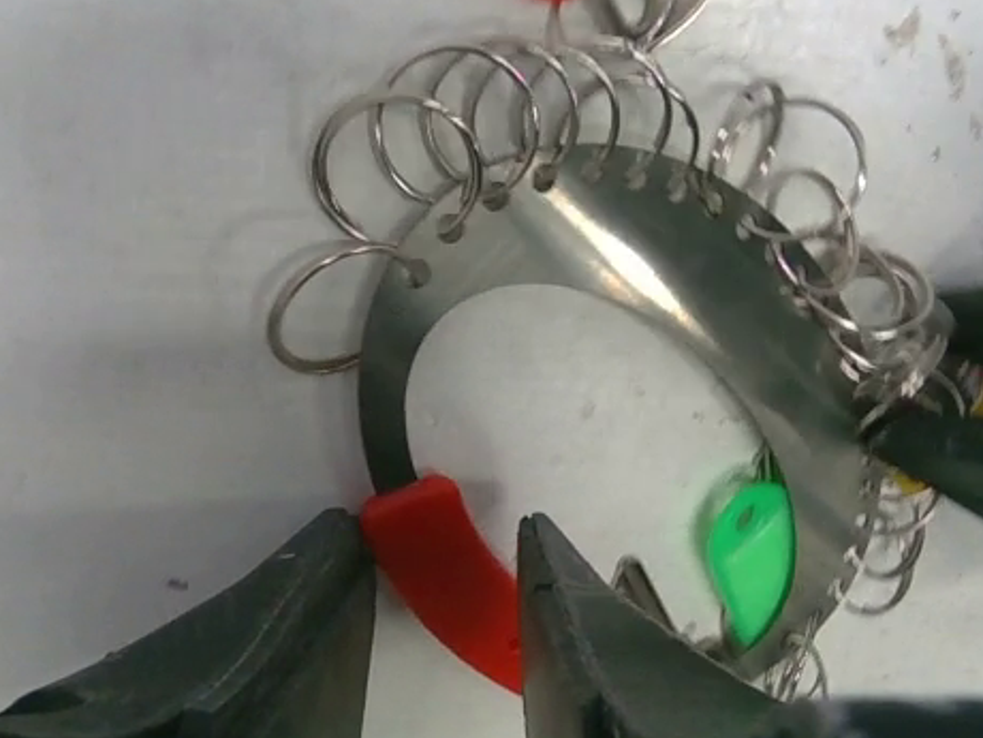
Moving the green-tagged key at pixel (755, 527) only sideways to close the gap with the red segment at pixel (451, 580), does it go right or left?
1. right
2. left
2.
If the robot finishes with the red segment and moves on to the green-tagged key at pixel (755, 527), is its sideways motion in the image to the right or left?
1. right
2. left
1.
